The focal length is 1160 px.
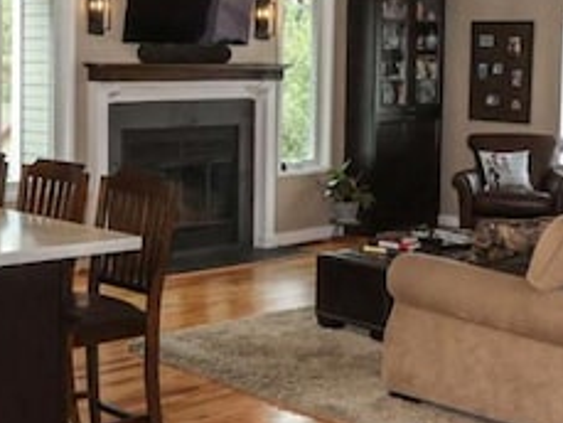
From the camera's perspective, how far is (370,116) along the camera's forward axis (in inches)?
382

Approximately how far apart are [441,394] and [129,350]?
1.67 meters

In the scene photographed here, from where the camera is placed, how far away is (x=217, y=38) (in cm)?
856

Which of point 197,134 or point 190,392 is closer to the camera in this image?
point 190,392

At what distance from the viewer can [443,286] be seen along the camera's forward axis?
496 centimetres

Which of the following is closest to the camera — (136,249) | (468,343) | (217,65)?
(136,249)

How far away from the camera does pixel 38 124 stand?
784 centimetres

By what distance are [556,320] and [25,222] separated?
2.06 m

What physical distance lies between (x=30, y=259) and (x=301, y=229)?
6150 millimetres

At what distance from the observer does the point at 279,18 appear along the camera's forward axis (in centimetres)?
917

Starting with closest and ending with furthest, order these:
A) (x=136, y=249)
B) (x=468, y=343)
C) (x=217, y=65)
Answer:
(x=136, y=249)
(x=468, y=343)
(x=217, y=65)

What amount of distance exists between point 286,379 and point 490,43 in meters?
5.45

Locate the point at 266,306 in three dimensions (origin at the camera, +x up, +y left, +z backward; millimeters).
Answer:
(-572, 97, -7124)

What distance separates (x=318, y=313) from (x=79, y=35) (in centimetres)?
265

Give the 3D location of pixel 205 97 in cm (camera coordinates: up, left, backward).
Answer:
(86, 58, -868)

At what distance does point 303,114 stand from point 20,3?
113 inches

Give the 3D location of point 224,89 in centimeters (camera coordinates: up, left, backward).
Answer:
(93, 43, -881)

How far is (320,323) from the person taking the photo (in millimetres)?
6577

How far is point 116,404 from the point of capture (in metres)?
5.08

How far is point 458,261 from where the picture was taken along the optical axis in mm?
5205

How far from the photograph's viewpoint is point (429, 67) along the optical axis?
10.3 meters

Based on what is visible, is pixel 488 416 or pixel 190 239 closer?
pixel 488 416

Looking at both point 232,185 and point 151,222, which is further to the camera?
point 232,185
